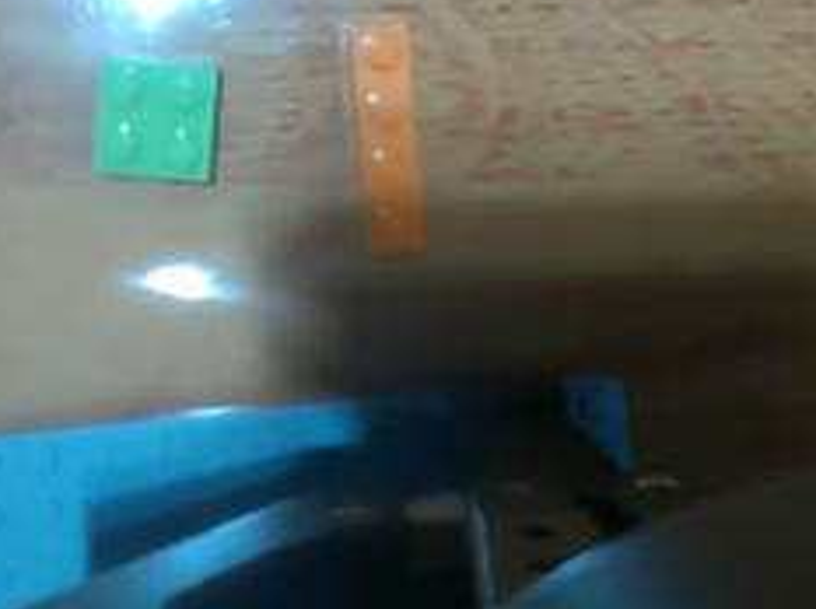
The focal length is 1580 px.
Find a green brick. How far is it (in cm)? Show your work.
Pixel: (155, 92)
Edges: (152, 180), (161, 61)
Size in pixels = √((161 − 152)² + (180 − 61)²) = 119 px
Actual size ≈ 1.6 cm
Distance = focal length × actual size / size in pixels = 1580 × 1.6 / 119 = 21.2 cm
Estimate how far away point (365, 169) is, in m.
0.226
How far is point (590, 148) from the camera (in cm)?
22.7
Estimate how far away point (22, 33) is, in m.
0.224
